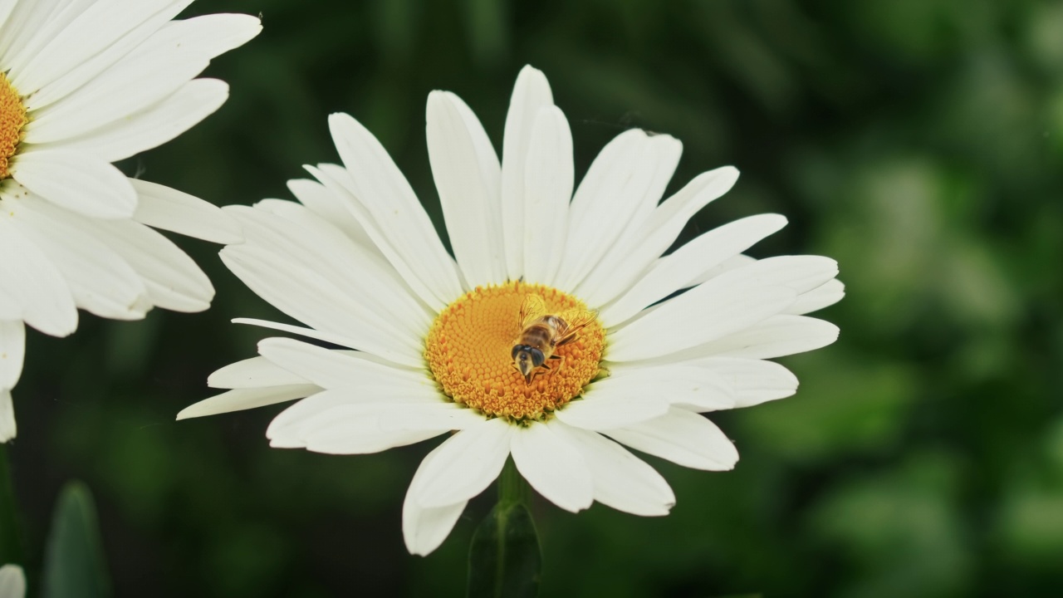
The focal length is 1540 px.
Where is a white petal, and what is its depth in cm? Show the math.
Position in the image: (518, 159)
Endpoints: (509, 279), (528, 66)
Size in pixels = √((528 - 509)² + (279 - 66)²) = 214 px
Physical size ≈ 3.3 cm
Distance from the camera = focal length · physical size / size in pixels = 1540 · 3.3 / 214 = 23.7 cm
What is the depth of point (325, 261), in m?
0.221
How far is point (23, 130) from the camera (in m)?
0.215
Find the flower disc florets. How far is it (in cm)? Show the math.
Position in the image: (490, 348)
Endpoints: (426, 340), (596, 367)
Size in pixels = √((596 - 426)² + (367 - 340)²) = 172 px
Physical size ≈ 2.6 cm
Distance from the camera = focal length · physical size / size in pixels = 1540 · 2.6 / 172 = 23.3 cm
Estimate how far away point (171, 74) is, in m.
0.200
